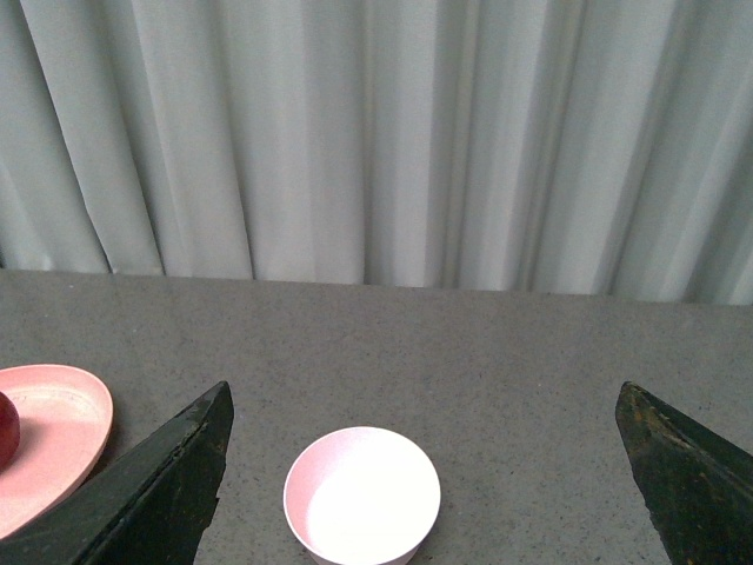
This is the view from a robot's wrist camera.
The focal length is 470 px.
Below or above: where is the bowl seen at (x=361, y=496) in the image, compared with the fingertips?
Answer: below
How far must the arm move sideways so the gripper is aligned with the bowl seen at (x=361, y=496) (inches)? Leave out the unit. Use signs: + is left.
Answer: 0.9
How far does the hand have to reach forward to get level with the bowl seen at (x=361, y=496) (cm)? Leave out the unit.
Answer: 18.6
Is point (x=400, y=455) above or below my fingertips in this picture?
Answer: below
